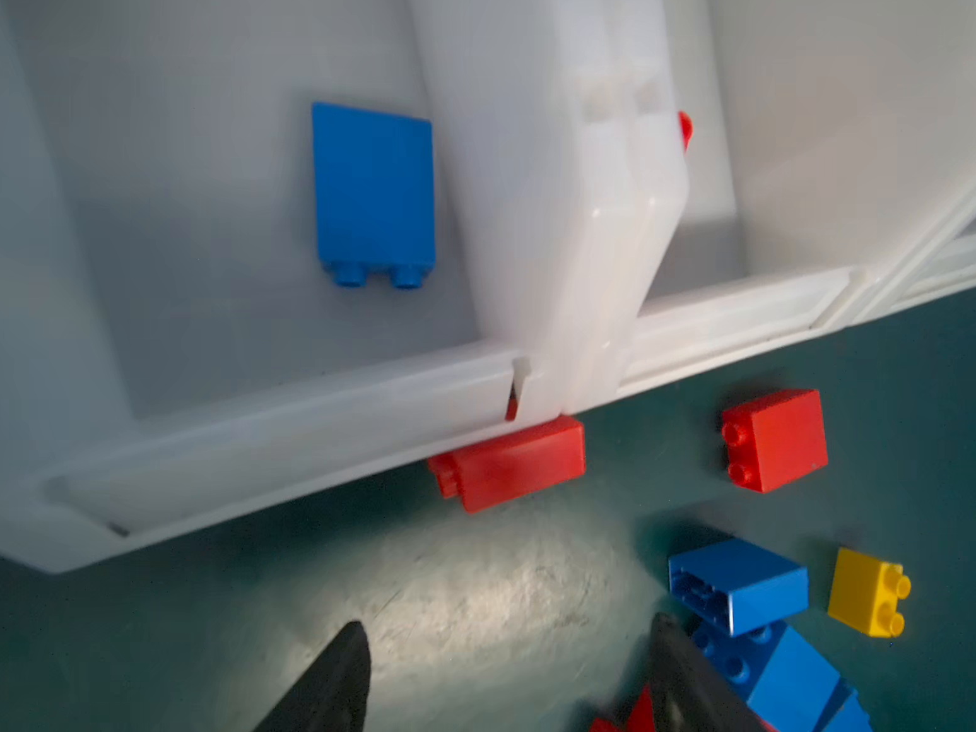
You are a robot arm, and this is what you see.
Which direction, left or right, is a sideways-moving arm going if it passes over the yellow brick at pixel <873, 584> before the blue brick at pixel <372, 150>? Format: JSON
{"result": "left"}
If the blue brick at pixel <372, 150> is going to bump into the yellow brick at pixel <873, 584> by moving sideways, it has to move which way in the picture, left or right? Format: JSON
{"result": "right"}
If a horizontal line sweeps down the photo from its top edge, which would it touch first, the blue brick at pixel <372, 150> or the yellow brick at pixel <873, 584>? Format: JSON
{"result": "the blue brick"}
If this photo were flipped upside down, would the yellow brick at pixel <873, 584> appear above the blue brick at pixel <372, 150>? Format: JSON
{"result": "yes"}
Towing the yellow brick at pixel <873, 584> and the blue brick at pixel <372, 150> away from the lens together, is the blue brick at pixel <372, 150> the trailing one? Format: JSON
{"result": "yes"}
